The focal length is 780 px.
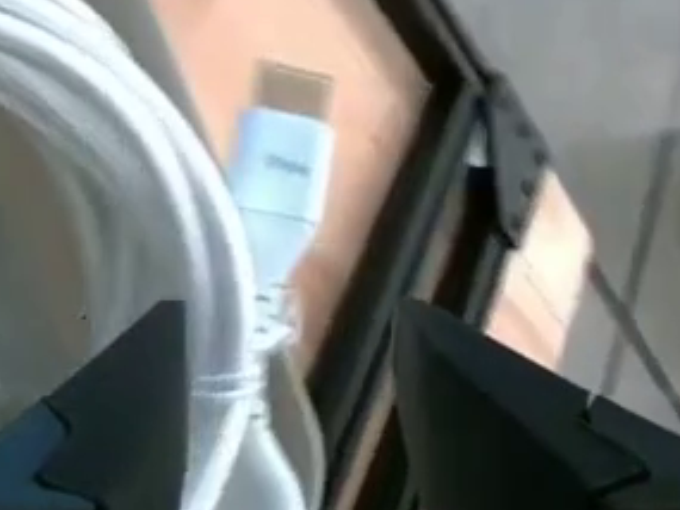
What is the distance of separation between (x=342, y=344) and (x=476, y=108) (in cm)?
13.3

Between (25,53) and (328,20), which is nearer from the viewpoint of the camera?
(25,53)

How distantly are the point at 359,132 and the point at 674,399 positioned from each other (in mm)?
3017

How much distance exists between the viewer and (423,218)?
326mm

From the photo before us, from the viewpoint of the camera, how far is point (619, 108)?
2.722 meters

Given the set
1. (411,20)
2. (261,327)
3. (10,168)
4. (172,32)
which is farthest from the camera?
(411,20)

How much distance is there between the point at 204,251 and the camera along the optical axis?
0.455 feet

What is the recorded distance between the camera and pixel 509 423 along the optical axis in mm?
81

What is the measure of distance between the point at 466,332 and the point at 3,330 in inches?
5.26

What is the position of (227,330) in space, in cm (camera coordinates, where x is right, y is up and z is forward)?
(-2.0, -1.3, 13.9)

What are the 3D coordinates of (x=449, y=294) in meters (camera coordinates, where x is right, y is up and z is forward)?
(0.046, -0.017, 0.349)

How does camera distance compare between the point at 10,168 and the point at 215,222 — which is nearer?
the point at 215,222

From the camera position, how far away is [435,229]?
0.330 meters

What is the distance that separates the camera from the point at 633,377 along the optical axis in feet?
9.070

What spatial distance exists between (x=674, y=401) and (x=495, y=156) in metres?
2.949

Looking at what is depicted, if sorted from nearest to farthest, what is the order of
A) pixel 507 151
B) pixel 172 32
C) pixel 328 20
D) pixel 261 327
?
pixel 261 327 < pixel 172 32 < pixel 328 20 < pixel 507 151

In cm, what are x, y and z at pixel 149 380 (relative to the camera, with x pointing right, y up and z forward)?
(-2.0, -1.3, 8.0)

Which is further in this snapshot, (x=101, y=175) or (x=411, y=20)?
(x=411, y=20)

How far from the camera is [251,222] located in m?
0.155

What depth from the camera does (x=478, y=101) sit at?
360 mm

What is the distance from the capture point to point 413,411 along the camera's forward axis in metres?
0.104

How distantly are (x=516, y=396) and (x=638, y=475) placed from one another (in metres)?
0.015
